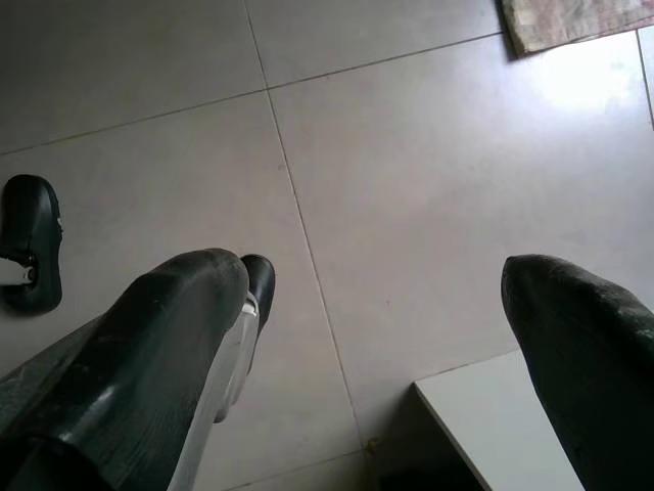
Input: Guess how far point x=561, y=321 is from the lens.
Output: Estimated at 3.0 inches.
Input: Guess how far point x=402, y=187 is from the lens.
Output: Estimated at 25.5 inches.
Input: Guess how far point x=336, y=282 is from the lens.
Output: Estimated at 25.8 inches.
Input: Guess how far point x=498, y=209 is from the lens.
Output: Estimated at 26.1 inches.
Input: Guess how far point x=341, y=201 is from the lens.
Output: Estimated at 25.3 inches.
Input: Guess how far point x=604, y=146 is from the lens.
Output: Estimated at 26.4 inches.
